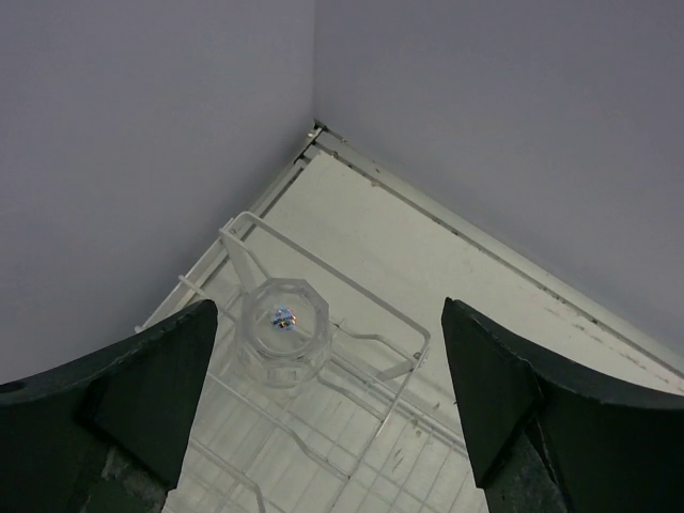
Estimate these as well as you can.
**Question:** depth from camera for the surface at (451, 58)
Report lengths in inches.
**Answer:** 15

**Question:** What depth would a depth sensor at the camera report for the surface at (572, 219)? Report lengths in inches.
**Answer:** 18

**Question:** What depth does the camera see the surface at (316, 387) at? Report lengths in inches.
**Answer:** 19

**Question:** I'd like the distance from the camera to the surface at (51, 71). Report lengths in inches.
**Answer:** 9

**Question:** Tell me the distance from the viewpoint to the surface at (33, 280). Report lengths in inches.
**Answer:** 12

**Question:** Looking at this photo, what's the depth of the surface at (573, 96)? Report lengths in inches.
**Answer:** 14

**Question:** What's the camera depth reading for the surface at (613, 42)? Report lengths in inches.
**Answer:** 12

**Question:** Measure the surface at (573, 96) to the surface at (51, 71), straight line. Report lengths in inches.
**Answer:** 15

